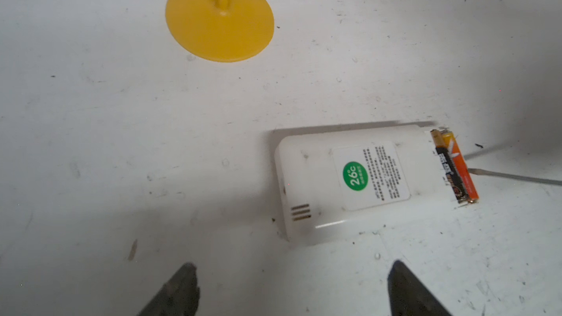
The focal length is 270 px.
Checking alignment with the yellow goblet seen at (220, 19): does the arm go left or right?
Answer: left
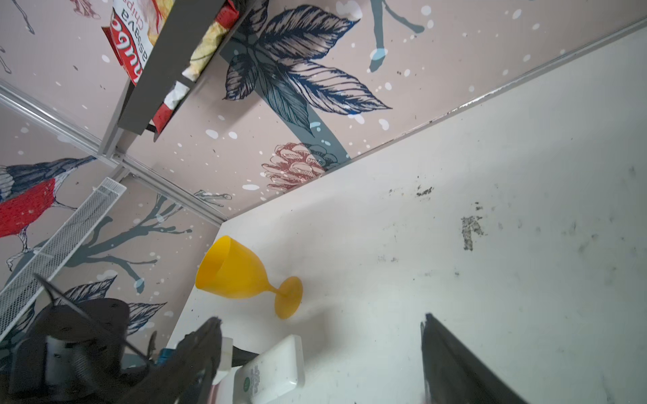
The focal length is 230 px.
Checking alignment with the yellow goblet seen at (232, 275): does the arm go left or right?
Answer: left
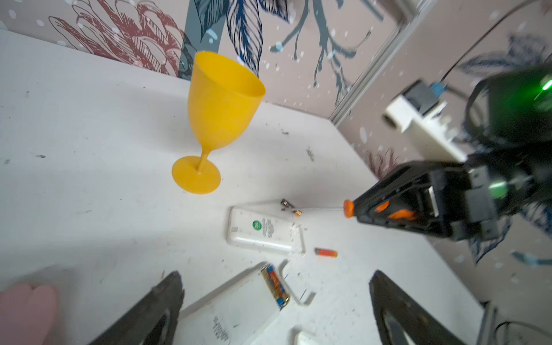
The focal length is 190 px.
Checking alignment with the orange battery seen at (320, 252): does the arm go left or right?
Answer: right
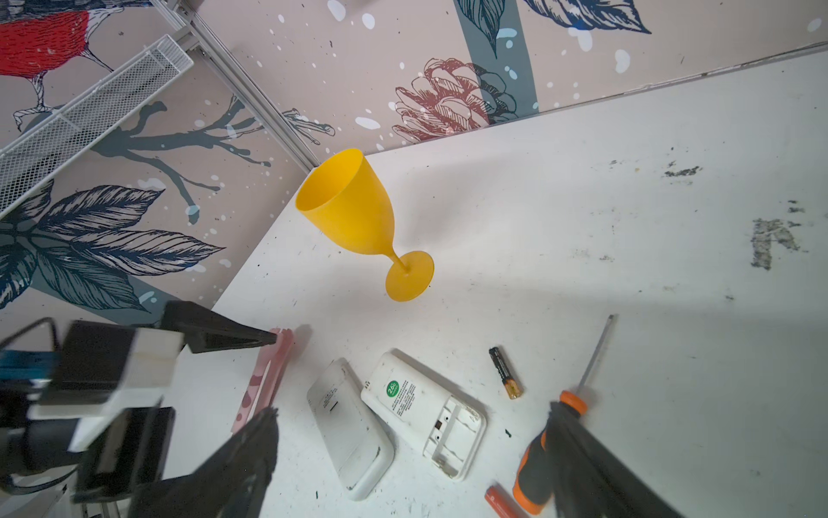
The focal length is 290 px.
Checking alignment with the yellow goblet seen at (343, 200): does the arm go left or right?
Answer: left
